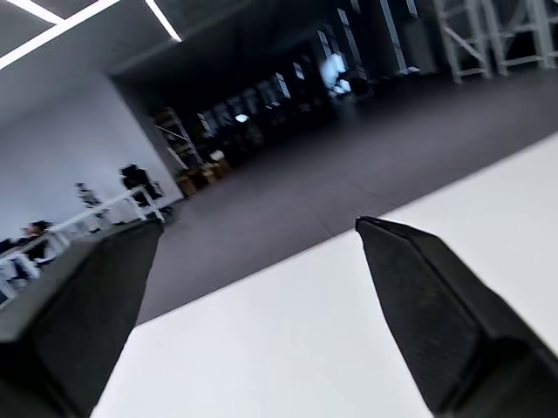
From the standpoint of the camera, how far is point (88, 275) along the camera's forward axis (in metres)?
0.06

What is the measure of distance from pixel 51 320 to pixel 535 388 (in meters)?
0.09

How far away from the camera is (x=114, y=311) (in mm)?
68

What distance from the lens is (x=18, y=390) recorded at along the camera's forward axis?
0.04 meters

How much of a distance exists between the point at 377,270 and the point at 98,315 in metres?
0.08

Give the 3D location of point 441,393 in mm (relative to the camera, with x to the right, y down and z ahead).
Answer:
(38, 40, 61)

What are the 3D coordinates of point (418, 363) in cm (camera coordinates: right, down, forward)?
(3.6, 3.7, 6.9)

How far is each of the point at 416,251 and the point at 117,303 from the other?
7.8cm

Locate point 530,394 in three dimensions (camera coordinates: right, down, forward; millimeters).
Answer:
(47, 32, 48)

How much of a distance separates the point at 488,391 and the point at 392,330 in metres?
0.03

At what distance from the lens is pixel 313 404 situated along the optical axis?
0.858 ft

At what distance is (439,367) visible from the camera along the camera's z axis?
0.201 ft

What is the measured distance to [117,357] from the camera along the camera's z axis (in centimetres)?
6.9

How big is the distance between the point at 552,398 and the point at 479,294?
0.02 metres

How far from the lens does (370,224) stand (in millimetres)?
90

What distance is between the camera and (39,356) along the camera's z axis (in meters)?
0.05

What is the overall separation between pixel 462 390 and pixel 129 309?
0.09 m

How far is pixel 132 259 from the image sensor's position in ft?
0.26
